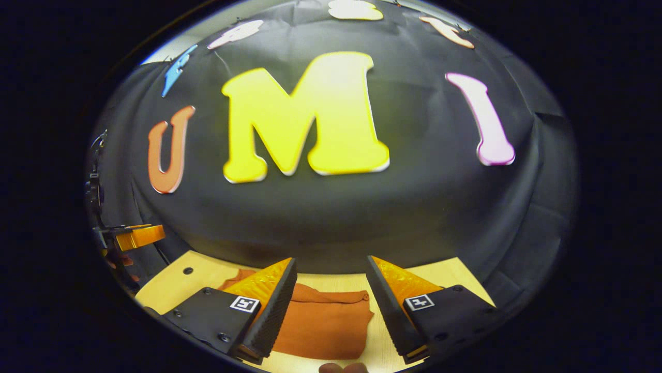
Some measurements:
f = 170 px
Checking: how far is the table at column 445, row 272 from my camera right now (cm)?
The depth is 35.8 cm.
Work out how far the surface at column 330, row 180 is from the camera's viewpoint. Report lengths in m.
It's roughly 0.319 m from the lens.
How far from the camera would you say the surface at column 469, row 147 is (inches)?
It's 10.8 in away.
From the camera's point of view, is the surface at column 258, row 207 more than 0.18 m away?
yes
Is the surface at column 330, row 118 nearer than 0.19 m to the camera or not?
no
